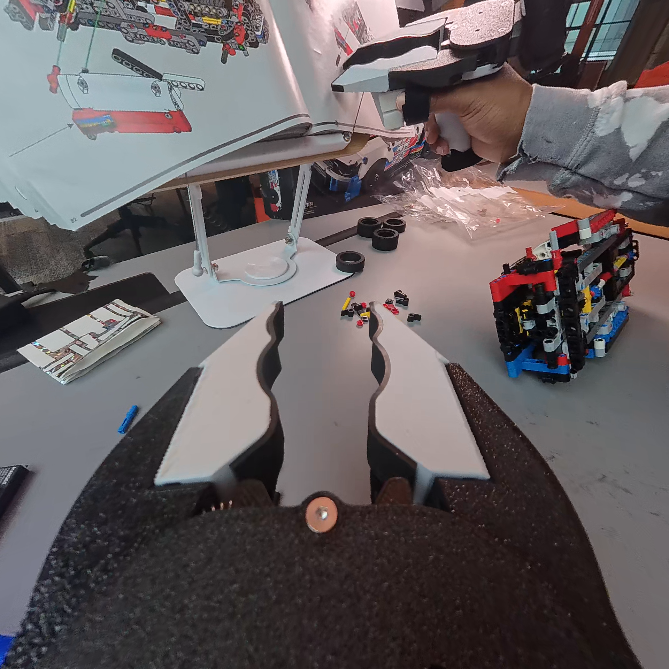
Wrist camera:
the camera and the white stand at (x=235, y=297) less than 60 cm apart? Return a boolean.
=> true
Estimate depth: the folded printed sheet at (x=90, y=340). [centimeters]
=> Roughly 29.1 cm.
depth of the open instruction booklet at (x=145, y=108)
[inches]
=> 7.7 in, roughly.
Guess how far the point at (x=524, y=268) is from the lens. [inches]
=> The depth is 8.6 in.
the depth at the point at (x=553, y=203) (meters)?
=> Close to 0.559 m.
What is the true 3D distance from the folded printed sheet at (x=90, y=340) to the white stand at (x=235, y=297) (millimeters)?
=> ~154 mm
